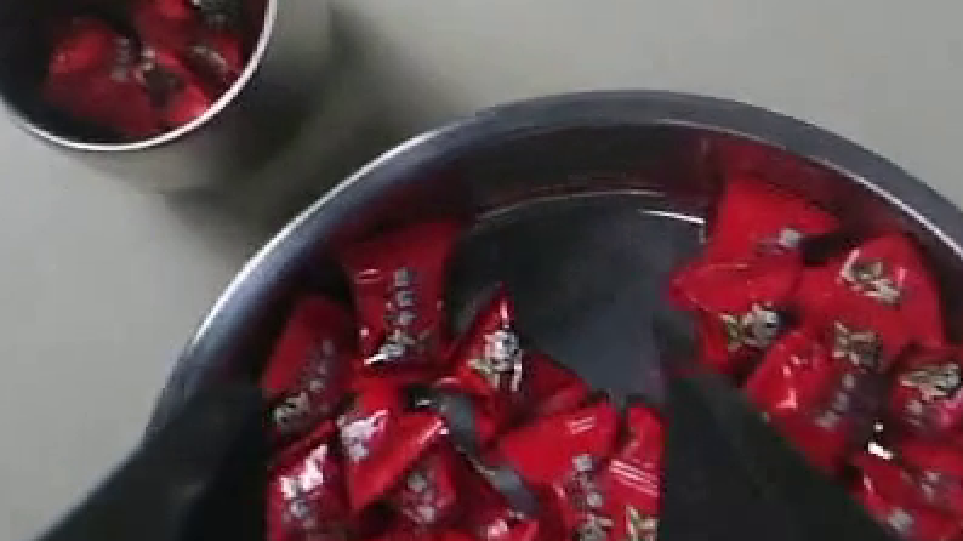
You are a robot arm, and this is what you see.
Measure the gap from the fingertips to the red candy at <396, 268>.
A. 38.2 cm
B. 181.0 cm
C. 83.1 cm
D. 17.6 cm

D.

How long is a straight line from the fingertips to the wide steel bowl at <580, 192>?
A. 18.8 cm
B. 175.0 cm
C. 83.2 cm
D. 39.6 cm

A.

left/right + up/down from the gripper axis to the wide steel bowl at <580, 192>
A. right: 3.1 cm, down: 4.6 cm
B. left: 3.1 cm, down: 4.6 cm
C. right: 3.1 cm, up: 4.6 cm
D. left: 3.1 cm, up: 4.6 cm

A.

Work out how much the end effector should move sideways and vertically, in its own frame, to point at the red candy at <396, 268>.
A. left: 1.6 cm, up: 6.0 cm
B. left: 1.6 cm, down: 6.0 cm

B.

